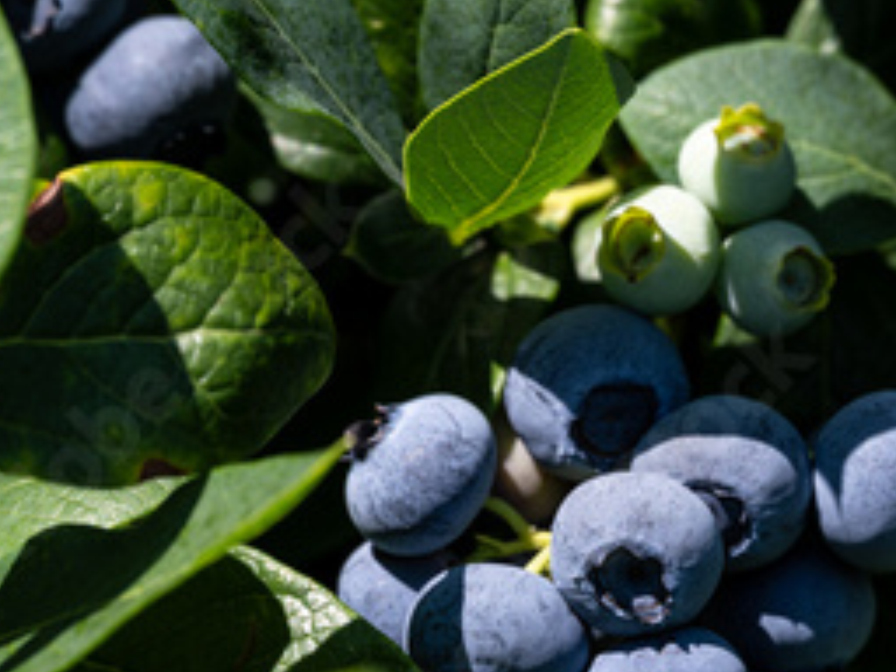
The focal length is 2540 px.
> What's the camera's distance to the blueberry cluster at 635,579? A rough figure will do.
About 8 inches
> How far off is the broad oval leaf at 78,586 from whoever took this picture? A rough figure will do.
About 8 inches
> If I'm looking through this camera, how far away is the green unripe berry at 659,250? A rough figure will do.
About 9 inches
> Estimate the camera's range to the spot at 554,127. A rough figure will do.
About 8 inches
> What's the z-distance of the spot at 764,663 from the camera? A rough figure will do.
About 9 inches
